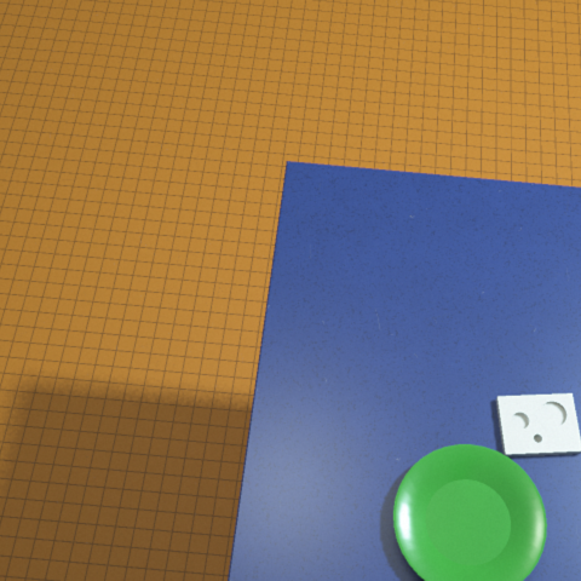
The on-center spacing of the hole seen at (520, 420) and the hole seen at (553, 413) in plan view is 40 millimetres.
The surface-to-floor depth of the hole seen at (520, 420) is 7 millimetres.
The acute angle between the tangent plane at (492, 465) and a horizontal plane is 21 degrees.
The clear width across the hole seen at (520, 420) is 20 millimetres.
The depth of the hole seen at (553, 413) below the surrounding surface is 6 millimetres.
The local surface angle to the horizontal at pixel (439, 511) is 0 degrees.
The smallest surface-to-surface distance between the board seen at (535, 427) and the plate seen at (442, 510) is 9 millimetres.
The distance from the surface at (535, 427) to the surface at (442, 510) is 145 millimetres.
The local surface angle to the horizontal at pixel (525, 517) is 22 degrees.
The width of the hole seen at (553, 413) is 31 millimetres.
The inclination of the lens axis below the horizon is 62 degrees.
